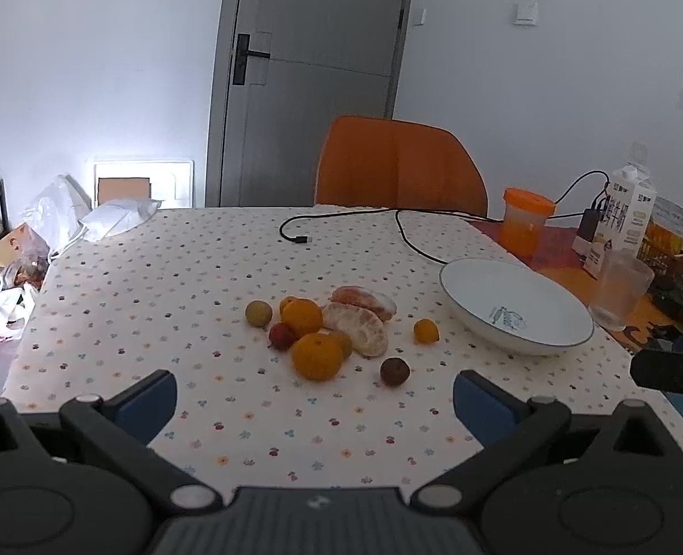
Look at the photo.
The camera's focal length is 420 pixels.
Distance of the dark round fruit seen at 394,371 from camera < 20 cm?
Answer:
No
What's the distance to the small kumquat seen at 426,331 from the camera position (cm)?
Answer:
Approximately 42.3 cm
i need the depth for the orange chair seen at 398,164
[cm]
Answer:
Approximately 104.0 cm
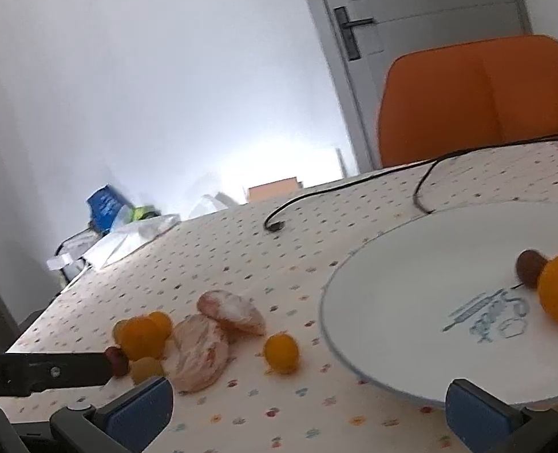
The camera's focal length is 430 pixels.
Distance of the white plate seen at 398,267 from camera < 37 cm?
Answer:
Yes
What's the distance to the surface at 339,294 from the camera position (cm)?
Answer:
Approximately 25.6 cm
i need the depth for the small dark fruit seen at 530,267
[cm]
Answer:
Approximately 23.3 cm
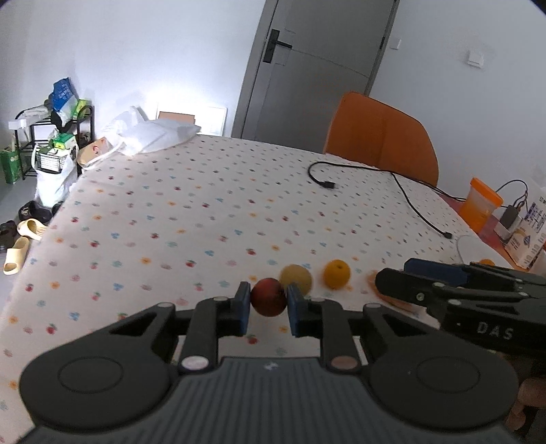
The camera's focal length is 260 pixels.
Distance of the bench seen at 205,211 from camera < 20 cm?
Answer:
No
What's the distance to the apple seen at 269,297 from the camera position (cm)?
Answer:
Approximately 13.4 cm
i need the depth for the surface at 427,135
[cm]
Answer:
Approximately 76.2 cm
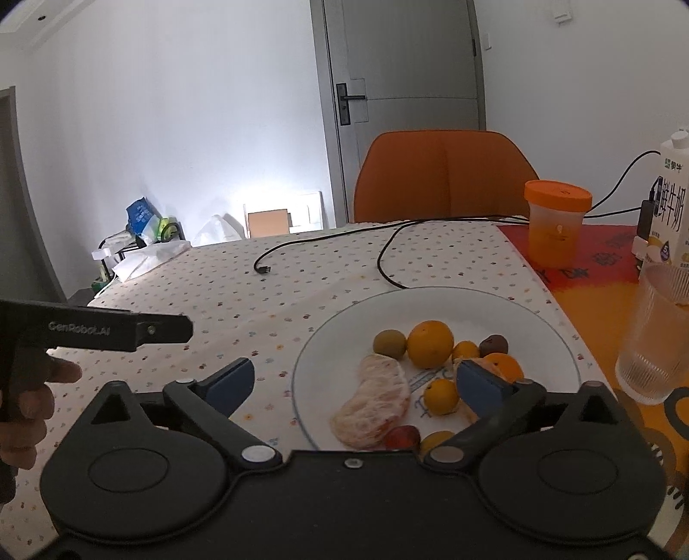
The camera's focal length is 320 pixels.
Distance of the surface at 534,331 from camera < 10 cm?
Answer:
No
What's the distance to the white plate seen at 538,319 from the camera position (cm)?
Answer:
Approximately 23.4 cm
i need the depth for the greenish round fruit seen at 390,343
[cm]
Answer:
Approximately 25.7 cm
